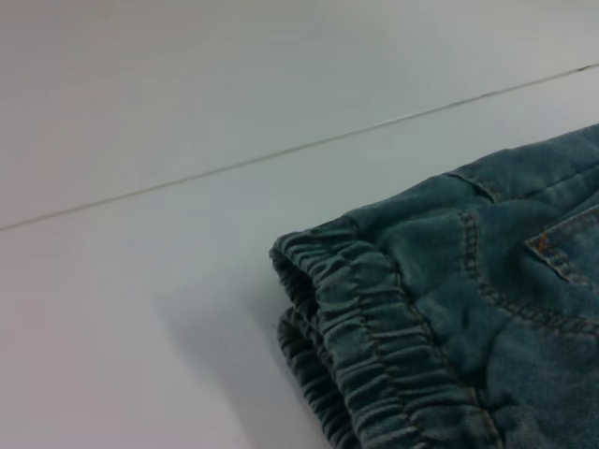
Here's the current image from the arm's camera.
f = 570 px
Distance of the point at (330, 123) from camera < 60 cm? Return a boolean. true
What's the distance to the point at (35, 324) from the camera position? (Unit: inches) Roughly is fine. 11 in
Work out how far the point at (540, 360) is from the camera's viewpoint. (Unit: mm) 236 mm
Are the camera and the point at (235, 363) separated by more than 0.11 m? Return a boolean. true
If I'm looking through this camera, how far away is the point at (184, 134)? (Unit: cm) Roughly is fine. 41 cm
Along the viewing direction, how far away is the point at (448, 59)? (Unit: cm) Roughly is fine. 51 cm
